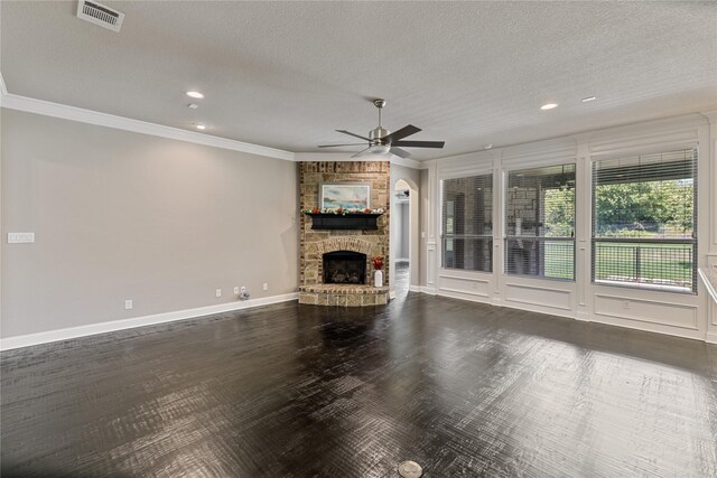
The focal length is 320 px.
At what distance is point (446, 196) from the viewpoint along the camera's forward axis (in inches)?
281

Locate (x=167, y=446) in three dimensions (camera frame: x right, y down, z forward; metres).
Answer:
(-1.24, 1.35, 2.09)

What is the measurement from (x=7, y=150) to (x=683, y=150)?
854 centimetres

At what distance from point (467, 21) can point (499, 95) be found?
1.53 m

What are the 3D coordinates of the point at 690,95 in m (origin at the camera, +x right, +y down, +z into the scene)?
(3.73, -1.61, 3.60)

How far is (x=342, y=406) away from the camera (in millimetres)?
2551

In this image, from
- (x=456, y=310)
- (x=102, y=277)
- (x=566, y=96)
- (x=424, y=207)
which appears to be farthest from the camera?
(x=424, y=207)

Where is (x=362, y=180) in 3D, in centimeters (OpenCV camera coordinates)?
(8, -120, 661)

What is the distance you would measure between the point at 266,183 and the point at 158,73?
3.07 meters

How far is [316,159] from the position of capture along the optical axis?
6.52m

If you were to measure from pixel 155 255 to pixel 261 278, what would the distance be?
1.83 m

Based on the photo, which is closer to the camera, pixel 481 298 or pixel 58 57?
pixel 58 57

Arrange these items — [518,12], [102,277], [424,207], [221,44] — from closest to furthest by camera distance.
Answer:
[518,12] < [221,44] < [102,277] < [424,207]

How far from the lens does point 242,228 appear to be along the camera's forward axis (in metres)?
5.84

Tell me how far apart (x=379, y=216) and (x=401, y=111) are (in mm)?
2814

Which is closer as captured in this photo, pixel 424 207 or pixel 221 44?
pixel 221 44

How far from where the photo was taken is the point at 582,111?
4.08 metres

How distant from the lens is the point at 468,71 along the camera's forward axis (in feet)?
9.99

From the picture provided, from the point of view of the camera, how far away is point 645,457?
6.58 feet

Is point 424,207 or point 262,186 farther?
point 424,207

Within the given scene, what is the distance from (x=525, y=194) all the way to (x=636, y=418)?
13.8 ft

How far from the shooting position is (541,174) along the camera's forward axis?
18.6 feet

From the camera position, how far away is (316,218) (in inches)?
258
